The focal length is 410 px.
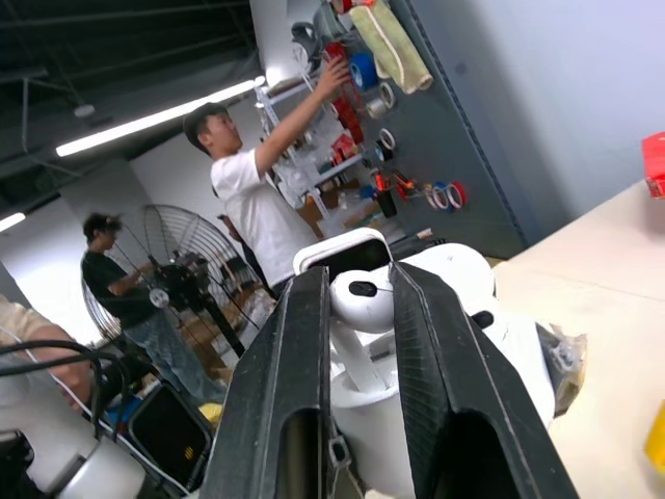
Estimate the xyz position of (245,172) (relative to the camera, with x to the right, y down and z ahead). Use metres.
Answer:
(-0.279, -0.269, 1.413)

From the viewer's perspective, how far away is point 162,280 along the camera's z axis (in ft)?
3.429

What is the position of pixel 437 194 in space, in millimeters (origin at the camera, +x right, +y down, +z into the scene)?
(330, -163, 1211)

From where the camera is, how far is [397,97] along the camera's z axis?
3.594 feet

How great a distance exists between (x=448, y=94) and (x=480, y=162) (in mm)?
171

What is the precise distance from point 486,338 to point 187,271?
108.9 cm

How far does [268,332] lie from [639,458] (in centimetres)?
33.4

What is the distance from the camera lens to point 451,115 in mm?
931

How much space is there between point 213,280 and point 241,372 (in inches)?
44.83

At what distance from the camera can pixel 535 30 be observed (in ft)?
2.920

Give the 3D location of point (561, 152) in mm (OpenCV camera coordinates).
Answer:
(594, -247, 1023)

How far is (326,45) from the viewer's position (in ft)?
4.332

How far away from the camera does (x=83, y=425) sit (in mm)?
284

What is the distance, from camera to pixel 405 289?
8.6 centimetres

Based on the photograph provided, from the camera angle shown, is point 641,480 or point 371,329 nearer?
point 371,329

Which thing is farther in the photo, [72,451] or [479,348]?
[72,451]

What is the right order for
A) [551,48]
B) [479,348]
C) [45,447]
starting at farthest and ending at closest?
[551,48] → [45,447] → [479,348]

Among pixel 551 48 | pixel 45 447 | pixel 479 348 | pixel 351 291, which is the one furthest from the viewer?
pixel 551 48

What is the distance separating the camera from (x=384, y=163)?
1.420m

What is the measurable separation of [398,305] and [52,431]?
27.4cm

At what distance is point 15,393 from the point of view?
0.245 m
